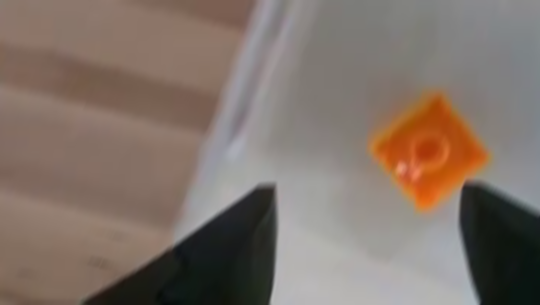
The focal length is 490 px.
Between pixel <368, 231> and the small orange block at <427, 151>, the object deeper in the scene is pixel <368, 231>.
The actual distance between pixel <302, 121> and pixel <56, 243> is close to 0.12m.
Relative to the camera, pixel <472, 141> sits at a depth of 0.17m.
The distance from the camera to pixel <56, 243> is 0.22m.
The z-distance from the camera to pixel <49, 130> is 0.21m.
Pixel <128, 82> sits 0.21m from the camera.
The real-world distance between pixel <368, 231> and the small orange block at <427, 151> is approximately 0.05m.
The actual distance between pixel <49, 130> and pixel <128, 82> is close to 0.04m.
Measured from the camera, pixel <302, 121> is 0.20m away.
